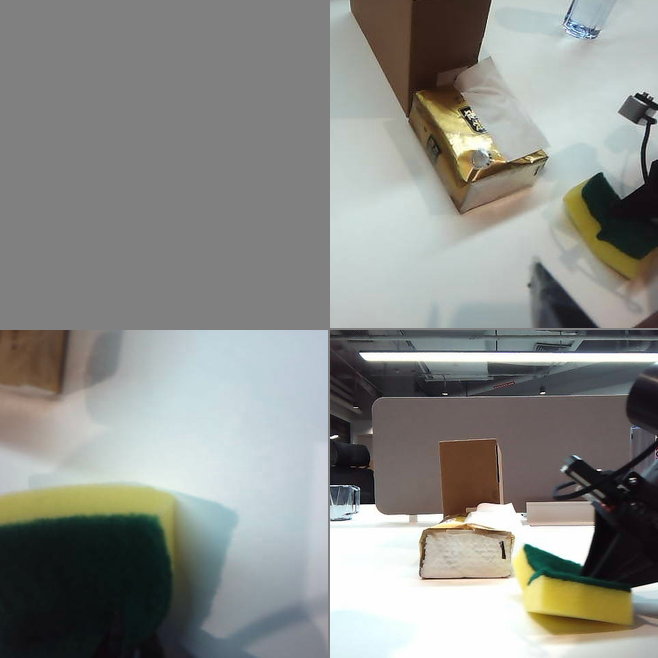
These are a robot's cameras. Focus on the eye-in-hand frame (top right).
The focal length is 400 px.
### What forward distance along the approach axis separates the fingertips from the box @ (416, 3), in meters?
0.316 meters or so.

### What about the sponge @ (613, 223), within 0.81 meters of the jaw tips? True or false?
true

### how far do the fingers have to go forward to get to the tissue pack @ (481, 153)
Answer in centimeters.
Around 27.1 centimeters to go.

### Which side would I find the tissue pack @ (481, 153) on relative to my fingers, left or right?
It's right for the tissue pack @ (481, 153).

